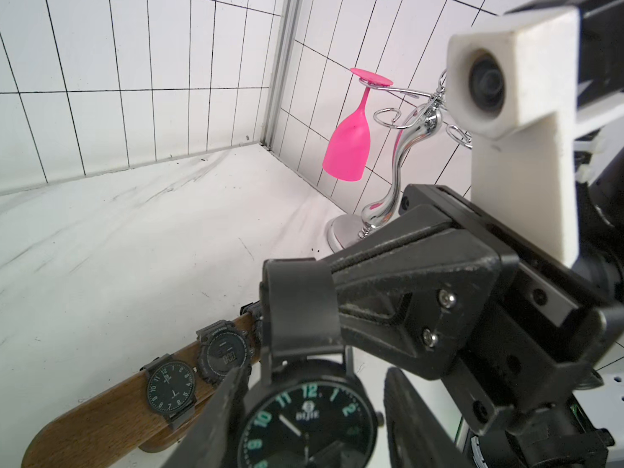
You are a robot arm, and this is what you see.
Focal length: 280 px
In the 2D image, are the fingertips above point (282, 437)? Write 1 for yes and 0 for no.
1.
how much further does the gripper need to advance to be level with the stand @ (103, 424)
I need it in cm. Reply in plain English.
The fingertips would draw level with the stand @ (103, 424) after a forward move of 6.5 cm.
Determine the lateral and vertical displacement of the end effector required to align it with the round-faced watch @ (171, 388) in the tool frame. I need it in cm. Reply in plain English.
The in-plane displacement from the gripper axis to the round-faced watch @ (171, 388) amounts to 11.7 cm to the left and 14.4 cm down.
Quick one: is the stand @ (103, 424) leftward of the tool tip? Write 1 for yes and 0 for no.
1
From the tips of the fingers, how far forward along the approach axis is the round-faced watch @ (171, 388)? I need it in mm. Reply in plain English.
Counting only the direction the gripper points, the round-faced watch @ (171, 388) is ahead of the jaw tips by 93 mm.
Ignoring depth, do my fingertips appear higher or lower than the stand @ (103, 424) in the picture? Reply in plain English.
In the picture, the fingertips appear higher than the stand @ (103, 424).
